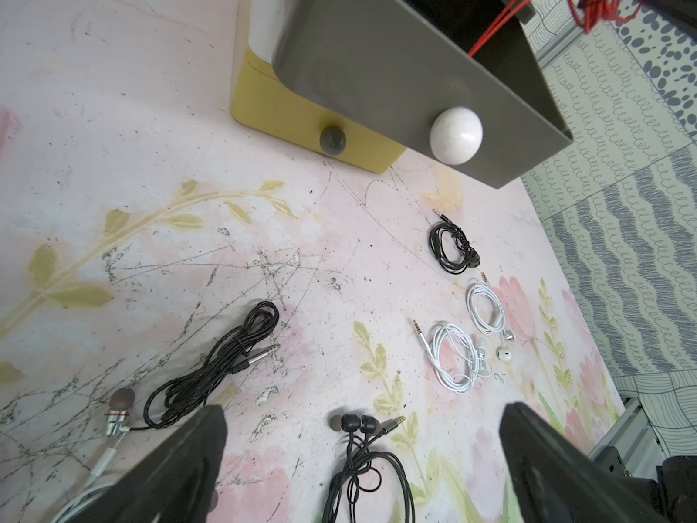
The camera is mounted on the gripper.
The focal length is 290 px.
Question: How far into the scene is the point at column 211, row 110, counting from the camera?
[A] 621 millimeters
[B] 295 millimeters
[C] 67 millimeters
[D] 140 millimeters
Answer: B

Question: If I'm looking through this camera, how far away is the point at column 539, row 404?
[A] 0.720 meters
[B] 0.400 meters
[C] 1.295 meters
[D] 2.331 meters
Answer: B

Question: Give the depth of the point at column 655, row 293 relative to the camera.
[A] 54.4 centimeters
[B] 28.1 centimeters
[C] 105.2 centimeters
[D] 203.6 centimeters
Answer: A

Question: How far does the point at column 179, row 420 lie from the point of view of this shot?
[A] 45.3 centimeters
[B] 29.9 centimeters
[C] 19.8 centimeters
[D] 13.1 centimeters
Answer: C

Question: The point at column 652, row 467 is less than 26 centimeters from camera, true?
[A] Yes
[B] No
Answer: B

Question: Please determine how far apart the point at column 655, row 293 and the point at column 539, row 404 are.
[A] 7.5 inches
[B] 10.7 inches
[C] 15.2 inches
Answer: C

